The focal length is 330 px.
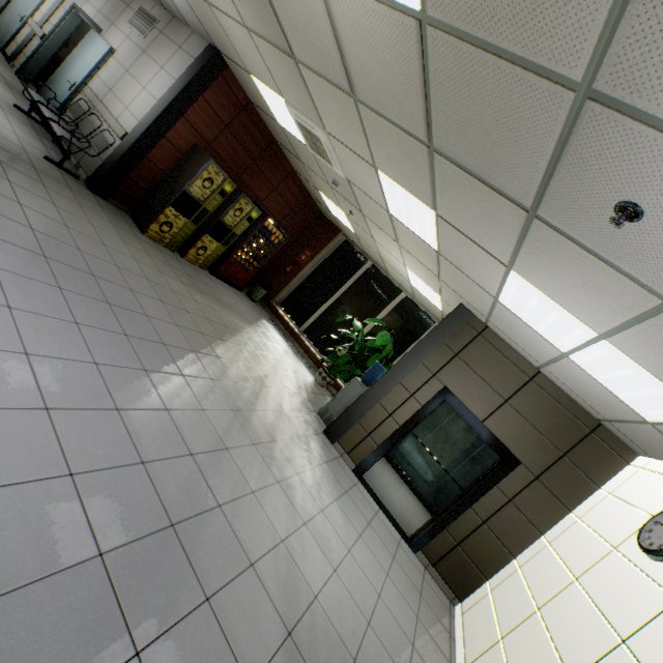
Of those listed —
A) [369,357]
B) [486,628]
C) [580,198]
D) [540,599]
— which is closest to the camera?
[580,198]

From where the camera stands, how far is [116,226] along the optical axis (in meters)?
5.59

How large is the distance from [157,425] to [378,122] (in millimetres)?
3419

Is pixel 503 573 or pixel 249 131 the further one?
pixel 249 131

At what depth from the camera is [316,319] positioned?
31.7ft

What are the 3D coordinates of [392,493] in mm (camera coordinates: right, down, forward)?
(1153, 3085, 6309)

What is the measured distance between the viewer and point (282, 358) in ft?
24.4

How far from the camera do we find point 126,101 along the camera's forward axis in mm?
6184

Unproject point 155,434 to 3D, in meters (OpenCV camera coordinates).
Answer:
(-1.45, 0.85, 2.73)

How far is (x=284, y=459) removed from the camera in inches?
161

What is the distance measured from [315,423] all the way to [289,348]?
10.3ft

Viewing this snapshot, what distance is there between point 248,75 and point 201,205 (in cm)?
242

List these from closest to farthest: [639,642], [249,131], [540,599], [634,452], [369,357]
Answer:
[639,642]
[540,599]
[634,452]
[249,131]
[369,357]

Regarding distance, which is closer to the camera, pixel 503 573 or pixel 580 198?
pixel 580 198

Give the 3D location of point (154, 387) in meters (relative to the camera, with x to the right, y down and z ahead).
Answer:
(-1.69, 0.54, 3.17)

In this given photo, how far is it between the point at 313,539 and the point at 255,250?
691 cm

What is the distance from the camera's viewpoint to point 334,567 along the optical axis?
3256 mm

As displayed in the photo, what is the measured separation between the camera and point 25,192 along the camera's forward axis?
13.3 feet

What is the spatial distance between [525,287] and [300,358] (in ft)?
20.6

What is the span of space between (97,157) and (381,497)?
795 centimetres

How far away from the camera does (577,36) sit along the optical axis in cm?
135

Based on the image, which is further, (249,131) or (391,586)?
(249,131)

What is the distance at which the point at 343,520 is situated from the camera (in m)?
4.09
